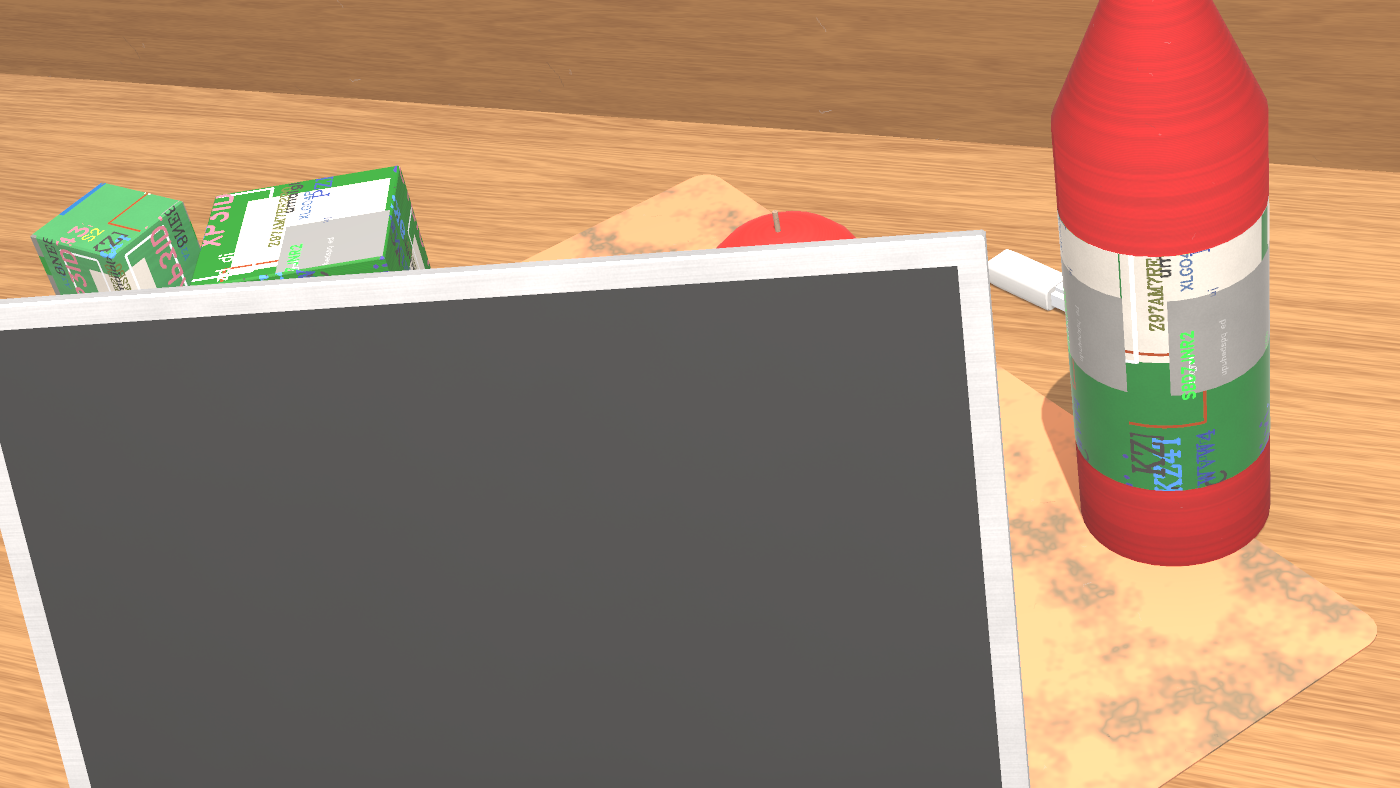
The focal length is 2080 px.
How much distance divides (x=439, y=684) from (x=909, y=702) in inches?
6.52

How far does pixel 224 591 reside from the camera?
734mm

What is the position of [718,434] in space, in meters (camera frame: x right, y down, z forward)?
(0.006, 0.013, 0.679)

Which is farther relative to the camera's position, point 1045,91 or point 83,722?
point 1045,91

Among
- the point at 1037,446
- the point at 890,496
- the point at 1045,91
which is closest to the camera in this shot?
the point at 890,496

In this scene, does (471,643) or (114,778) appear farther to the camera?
(114,778)

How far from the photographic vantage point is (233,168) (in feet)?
3.98

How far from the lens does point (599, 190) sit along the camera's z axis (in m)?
1.13

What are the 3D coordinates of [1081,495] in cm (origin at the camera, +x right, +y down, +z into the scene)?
(15.5, 4.1, 84.7)

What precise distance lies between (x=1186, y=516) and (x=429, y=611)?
297 mm

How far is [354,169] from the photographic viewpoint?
1.19m

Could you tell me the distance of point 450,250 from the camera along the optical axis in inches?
43.44

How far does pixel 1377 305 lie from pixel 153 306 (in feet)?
1.78

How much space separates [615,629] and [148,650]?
174mm

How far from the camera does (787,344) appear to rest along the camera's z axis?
0.66m

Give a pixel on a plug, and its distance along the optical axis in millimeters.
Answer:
(1027,279), 973 millimeters

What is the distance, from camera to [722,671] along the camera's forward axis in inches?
28.02

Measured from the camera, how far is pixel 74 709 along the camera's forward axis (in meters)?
0.76
